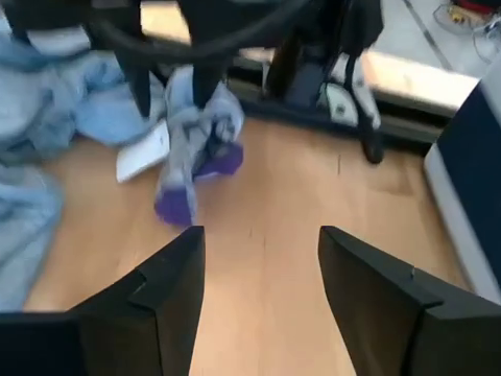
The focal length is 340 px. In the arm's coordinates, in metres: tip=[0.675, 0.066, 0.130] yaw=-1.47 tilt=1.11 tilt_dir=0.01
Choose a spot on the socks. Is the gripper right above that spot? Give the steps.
Socks: at (194, 132)
Going straight down, the gripper lands at: (204, 362)
Error right in the picture ≈ -0.024 m
Error up in the picture ≈ 0.139 m
Picture right, in the arm's axes = (cos(yaw), sin(yaw)) = (cos(-1.47), sin(-1.47)) = (0.101, -0.995)
Picture up, in the arm's axes = (-sin(yaw), cos(yaw)) = (0.995, 0.101)
Move = error right · picture right + error up · picture up = -0.024 · (0.101, -0.995) + 0.139 · (0.995, 0.101) = (0.136, 0.038) m
Goal = tip + move = (0.675, 0.066) + (0.136, 0.038) = (0.811, 0.104) m
Distance to move = √(0.136² + 0.038²) = 0.141 m
Lined up (within 0.02 m)? 0.141 ≥ 0.02, so no
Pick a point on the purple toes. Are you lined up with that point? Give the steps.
Purple toes: at (174, 204)
Going straight down, the gripper lands at: (204, 362)
Error right in the picture ≈ -0.031 m
Error up in the picture ≈ 0.088 m
Picture right, in the arm's axes = (cos(yaw), sin(yaw)) = (cos(-1.47), sin(-1.47)) = (0.101, -0.995)
Picture up, in the arm's axes = (-sin(yaw), cos(yaw)) = (0.995, 0.101)
Move = error right · picture right + error up · picture up = -0.031 · (0.101, -0.995) + 0.088 · (0.995, 0.101) = (0.084, 0.040) m
Goal = tip + move = (0.675, 0.066) + (0.084, 0.040) = (0.759, 0.106) m
Distance to move = √(0.084² + 0.040²) = 0.093 m
Lined up (within 0.02 m)? 0.093 ≥ 0.02, so no
